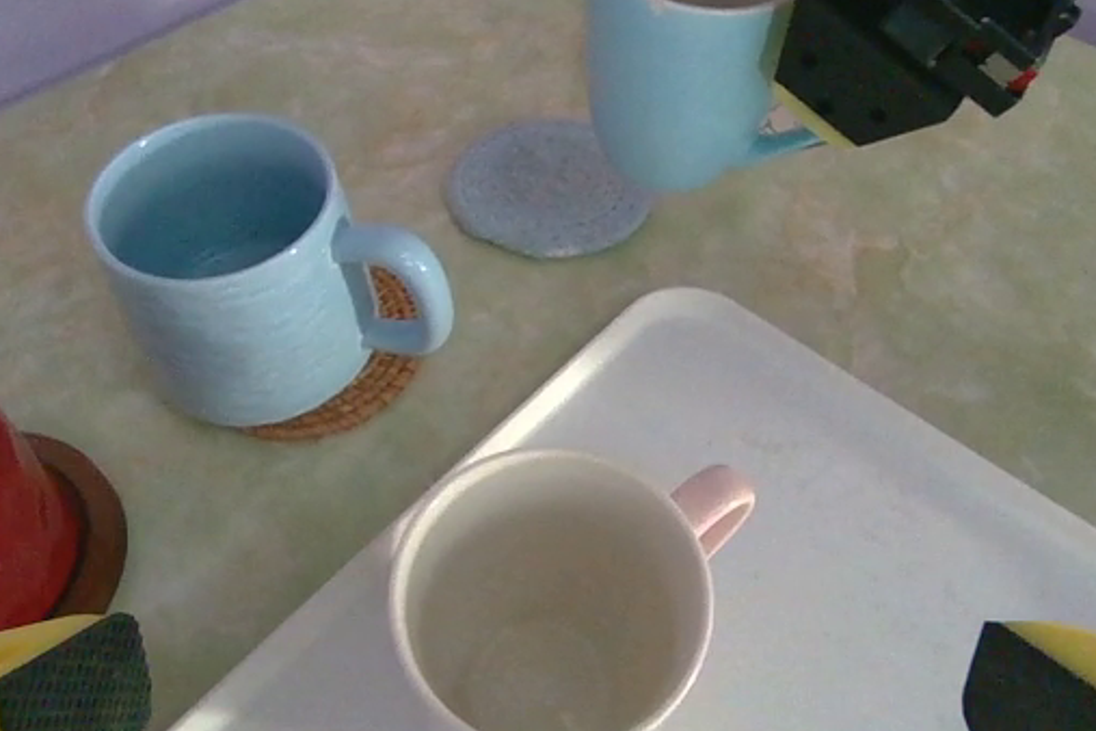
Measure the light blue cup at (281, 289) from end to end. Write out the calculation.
Physical size ≈ 12.2 cm
Opposite edges: (199, 117), (332, 394)
Size in the image = √((332 - 199)² + (394 - 117)²) = 307 px
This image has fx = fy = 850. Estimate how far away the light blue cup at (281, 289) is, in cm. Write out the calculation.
Depth = focal length × physical size / size in the image = 850 × 12.2 / 307 = 33.8 cm
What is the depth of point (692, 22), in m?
0.273
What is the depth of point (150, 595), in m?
0.312
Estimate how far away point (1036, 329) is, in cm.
40.7
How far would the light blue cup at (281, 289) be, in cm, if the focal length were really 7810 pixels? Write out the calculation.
Depth = focal length × physical size / size in the image = 7810 × 12.2 / 307 = 310.4 cm
